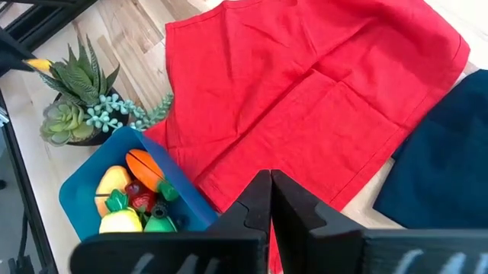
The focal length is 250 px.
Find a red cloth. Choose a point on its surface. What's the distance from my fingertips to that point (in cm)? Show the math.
Where the fingertips would meet: at (272, 179), depth ≈ 10.9 cm
Red cloth: at (309, 78), depth ≈ 32.0 cm
Forward = object depth − fingertip depth = 32.0 − 10.9 = 21.1 cm
Right of the fingertips ≈ 6.7 cm
Down from the fingertips ≈ -9.4 cm
Distance = √(forward² + right² + down²) = √(21.1² + 6.7² + (-9.4)²) = 24.1 cm
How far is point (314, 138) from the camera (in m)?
0.31
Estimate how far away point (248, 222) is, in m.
0.06
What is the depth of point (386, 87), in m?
0.30
